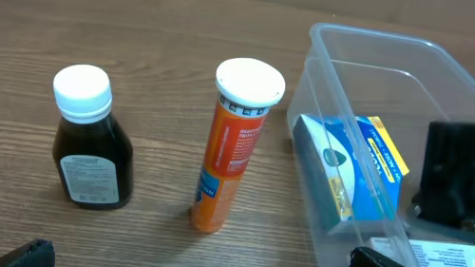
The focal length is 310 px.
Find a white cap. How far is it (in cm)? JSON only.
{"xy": [82, 85], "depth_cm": 16.5}
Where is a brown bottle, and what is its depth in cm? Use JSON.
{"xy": [92, 146], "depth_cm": 18.6}
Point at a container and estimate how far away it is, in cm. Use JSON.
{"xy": [251, 85], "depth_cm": 14.3}
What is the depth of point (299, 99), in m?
0.305
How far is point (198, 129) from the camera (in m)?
0.312
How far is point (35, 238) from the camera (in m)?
0.216
